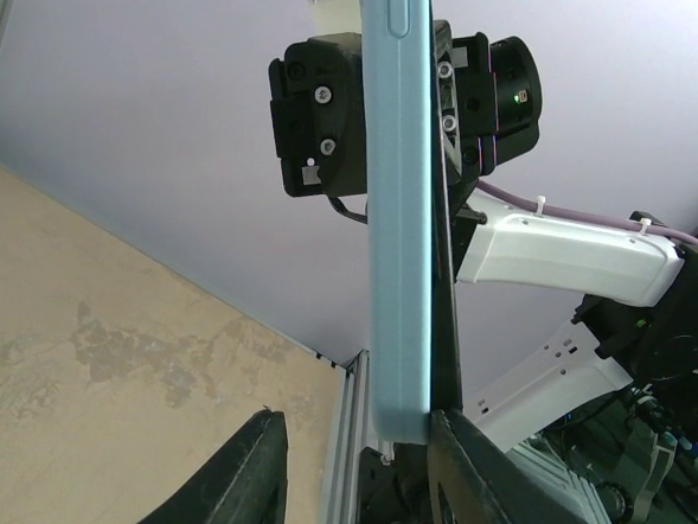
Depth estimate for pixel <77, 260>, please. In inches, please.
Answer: Pixel <77, 260> sits 23.6 inches from the camera.
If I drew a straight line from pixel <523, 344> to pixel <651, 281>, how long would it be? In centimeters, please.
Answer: Going straight from pixel <523, 344> to pixel <651, 281> covers 45.5 centimeters.
